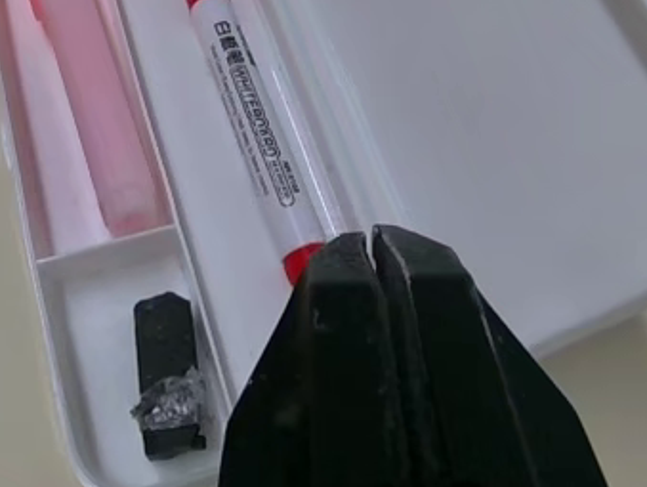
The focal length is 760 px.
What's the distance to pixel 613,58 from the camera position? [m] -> 0.159 m
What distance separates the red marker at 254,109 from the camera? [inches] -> 8.8 in
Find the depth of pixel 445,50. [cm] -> 19.4 cm
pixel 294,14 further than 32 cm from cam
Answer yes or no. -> no
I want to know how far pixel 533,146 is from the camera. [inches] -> 7.0 in
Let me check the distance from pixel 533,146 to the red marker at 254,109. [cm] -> 8.5 cm
